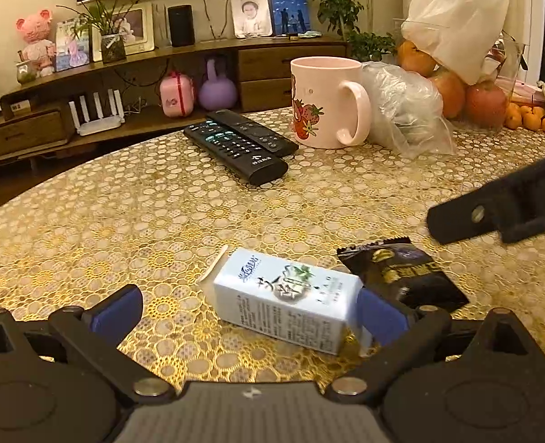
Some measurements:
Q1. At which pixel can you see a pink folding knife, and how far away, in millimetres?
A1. pink folding knife not visible

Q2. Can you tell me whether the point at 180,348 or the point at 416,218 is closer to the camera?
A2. point at 180,348

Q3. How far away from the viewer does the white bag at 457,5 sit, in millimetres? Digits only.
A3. 311

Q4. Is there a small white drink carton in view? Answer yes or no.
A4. yes

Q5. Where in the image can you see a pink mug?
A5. 322,99

